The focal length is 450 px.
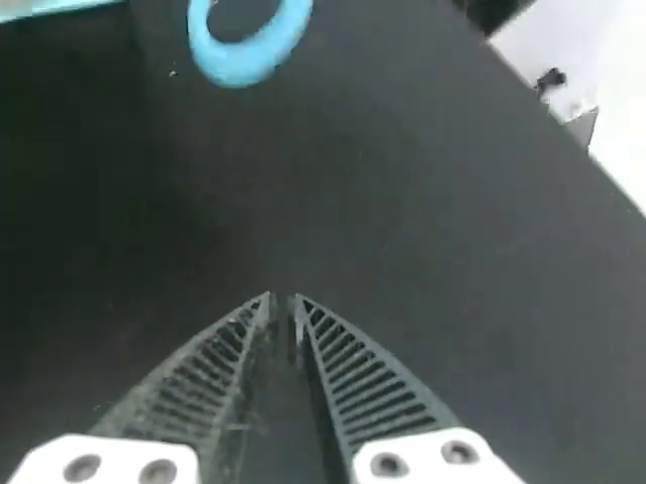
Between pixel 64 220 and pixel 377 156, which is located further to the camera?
pixel 377 156

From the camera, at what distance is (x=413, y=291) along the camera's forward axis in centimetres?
28.6

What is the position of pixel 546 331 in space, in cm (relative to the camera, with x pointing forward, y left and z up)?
(32.4, -15.2, -6.3)

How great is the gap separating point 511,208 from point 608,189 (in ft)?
0.419

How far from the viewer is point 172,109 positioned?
256 millimetres

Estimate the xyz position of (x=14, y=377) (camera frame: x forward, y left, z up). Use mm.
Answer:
(190, 132, -57)

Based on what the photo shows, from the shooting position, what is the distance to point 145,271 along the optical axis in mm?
224

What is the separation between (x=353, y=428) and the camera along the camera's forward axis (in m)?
0.086

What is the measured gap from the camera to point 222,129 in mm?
266

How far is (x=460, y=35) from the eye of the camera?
0.386m

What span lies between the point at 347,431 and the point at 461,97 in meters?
0.332

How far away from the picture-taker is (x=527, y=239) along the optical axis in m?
0.345

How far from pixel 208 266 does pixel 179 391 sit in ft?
0.495

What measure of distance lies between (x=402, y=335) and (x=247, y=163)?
0.137 meters

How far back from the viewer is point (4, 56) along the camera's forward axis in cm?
22.6

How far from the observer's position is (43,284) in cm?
20.4

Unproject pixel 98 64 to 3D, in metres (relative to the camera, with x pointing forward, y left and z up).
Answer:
(0.246, 0.126, 0.096)

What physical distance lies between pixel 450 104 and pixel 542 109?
0.106 metres

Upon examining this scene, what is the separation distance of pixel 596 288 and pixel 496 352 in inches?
4.87

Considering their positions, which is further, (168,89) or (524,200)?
(524,200)

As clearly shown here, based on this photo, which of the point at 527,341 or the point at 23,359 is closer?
the point at 23,359
